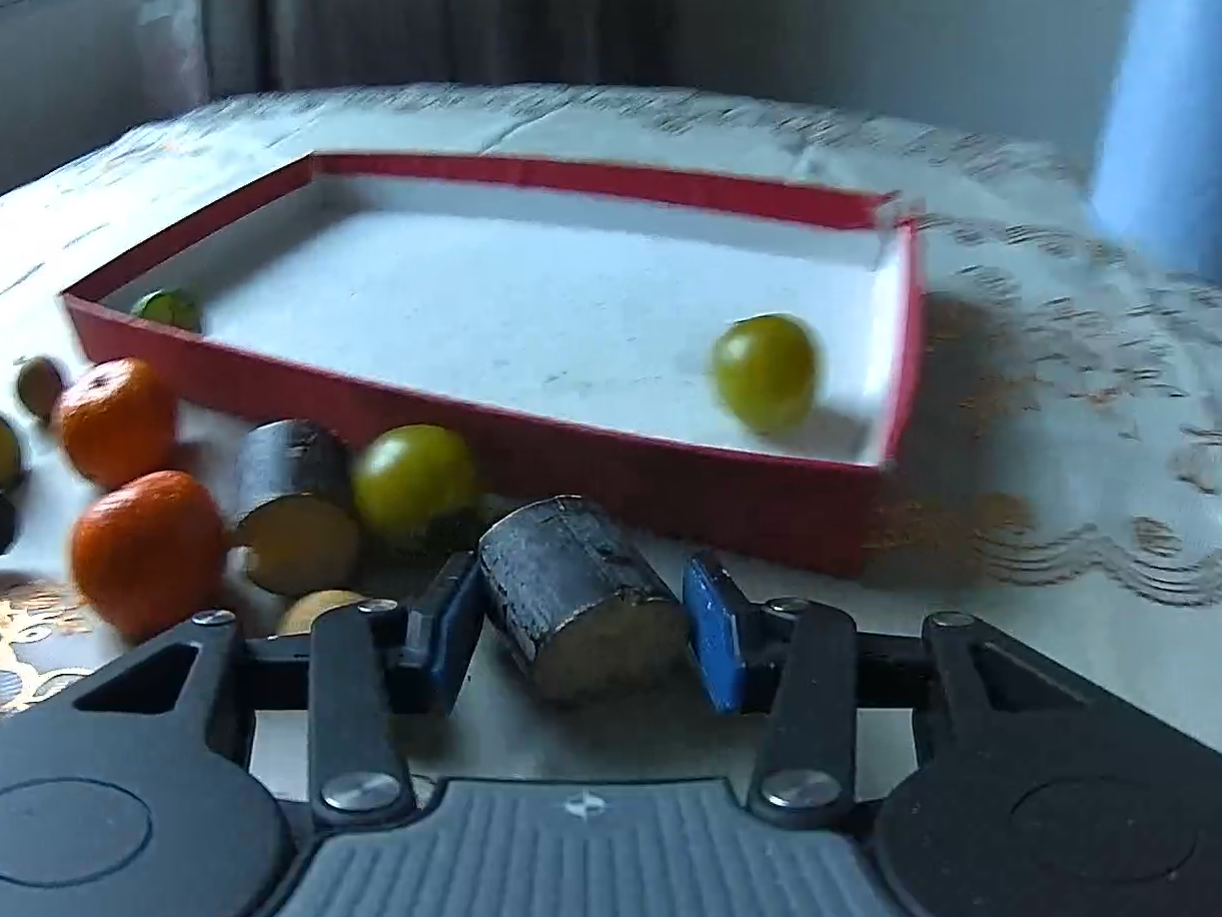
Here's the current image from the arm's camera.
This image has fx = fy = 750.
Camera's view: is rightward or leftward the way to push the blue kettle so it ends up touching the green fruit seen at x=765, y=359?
Leftward
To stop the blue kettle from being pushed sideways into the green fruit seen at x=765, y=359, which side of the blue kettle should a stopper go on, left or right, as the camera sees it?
Left
